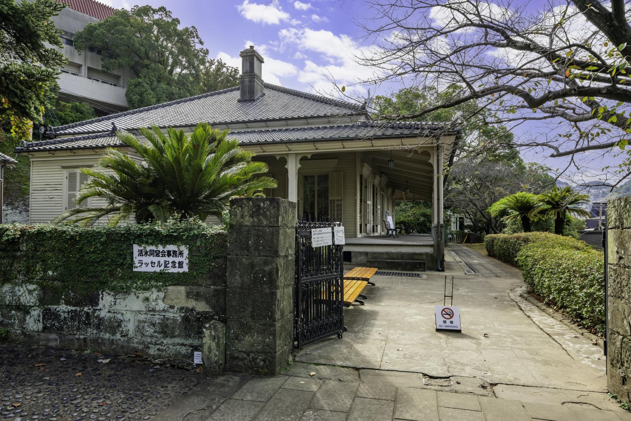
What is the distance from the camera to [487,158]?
287 inches

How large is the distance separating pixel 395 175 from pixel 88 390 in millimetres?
17776

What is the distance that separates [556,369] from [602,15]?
4.09 meters

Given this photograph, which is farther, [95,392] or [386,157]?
[386,157]

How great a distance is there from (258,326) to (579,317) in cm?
483

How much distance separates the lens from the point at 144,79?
107ft

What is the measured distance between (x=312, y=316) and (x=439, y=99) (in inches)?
149

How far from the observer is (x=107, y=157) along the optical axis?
7488 mm

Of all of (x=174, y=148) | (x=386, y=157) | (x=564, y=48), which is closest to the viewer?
(x=564, y=48)

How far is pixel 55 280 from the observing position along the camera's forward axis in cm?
458

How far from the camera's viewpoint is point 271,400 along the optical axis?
340cm

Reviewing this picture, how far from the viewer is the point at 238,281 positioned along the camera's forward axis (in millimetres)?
4004

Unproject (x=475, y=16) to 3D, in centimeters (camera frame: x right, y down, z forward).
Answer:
(210, -255, 516)

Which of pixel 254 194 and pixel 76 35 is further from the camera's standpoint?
pixel 76 35

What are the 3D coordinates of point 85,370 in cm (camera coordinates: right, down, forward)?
(-234, 163, 400)

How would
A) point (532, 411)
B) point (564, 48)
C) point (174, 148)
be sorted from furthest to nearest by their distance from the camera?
point (174, 148)
point (564, 48)
point (532, 411)

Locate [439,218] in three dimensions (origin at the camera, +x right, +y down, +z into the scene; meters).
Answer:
(3.70, 0.24, 11.66)

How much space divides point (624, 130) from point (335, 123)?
12.3 m

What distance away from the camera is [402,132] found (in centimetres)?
1135

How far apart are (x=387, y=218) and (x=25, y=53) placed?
15.6 metres

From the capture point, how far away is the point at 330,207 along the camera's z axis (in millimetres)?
14961

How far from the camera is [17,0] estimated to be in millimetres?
32500
